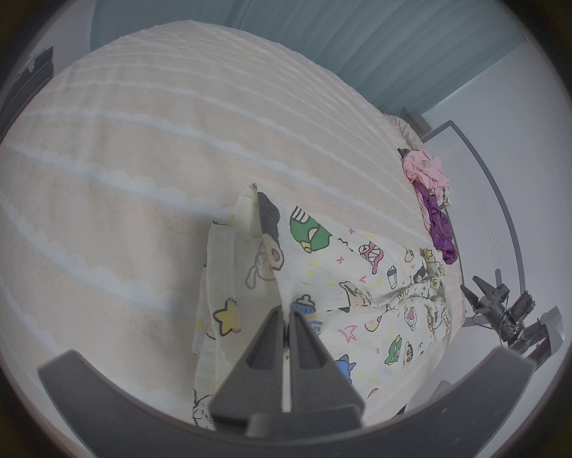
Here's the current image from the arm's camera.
Relative to the camera, is the point at (311, 103) nearer than the point at (301, 184)?

no

Range to the point at (383, 282)?

18.3 cm

What's the camera's distance to the point at (172, 334)?

7.9 cm

